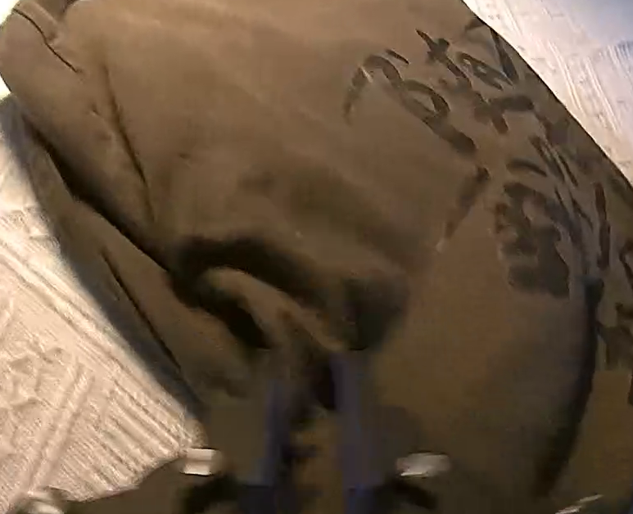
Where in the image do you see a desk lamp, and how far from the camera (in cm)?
This image doesn't seem to have a desk lamp in it.
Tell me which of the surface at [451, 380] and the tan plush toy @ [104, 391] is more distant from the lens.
This image doesn't seem to have a tan plush toy in it.
